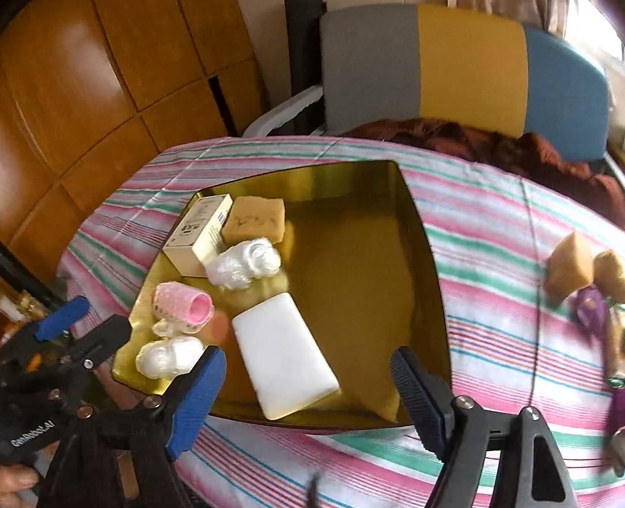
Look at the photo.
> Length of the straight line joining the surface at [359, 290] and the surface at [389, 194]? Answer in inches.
Roughly 5.6in
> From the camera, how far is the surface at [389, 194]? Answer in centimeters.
Roughly 31.3cm
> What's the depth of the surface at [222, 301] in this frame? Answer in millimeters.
Roughly 262mm
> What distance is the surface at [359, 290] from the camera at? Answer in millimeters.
Roughly 240mm
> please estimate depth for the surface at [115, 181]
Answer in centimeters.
Roughly 70.0cm
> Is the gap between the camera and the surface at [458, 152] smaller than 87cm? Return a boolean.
True
